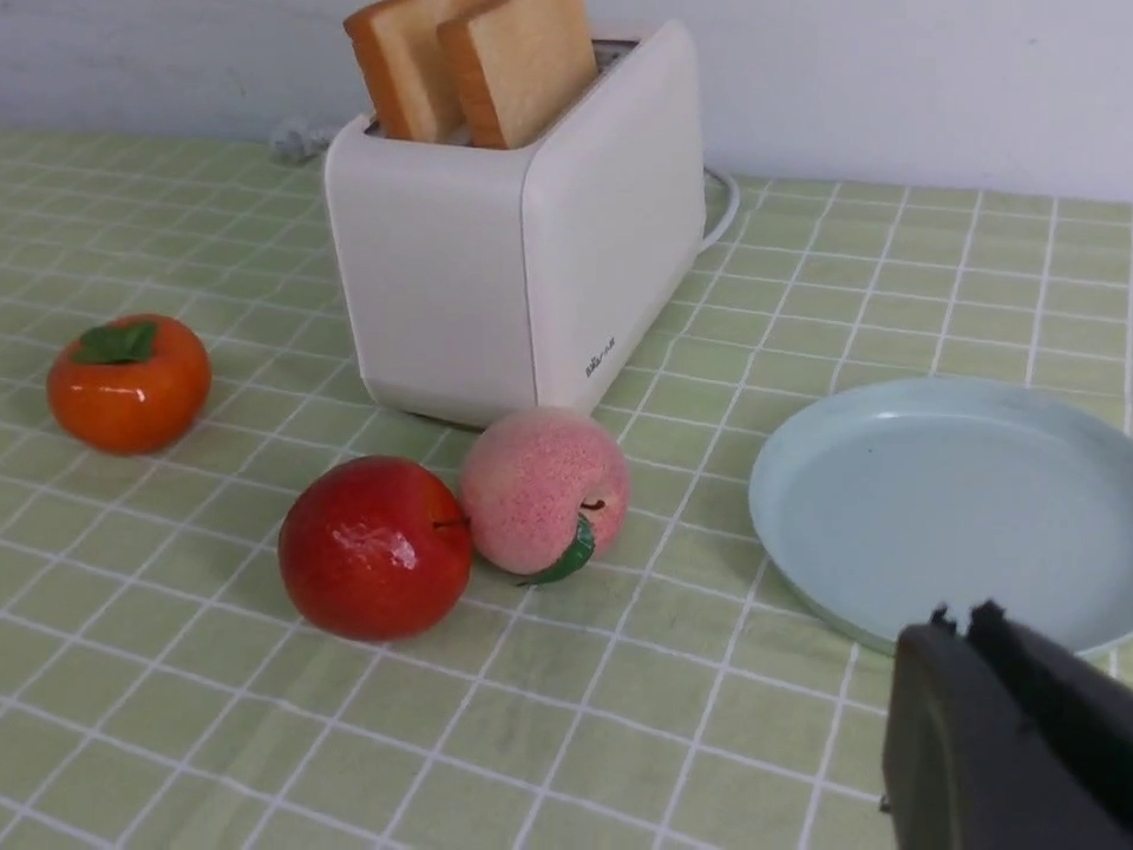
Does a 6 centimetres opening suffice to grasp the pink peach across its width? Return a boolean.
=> false
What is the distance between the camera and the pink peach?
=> 45.8 centimetres
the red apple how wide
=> 8.2 centimetres
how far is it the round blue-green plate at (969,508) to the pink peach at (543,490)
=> 20.6 centimetres
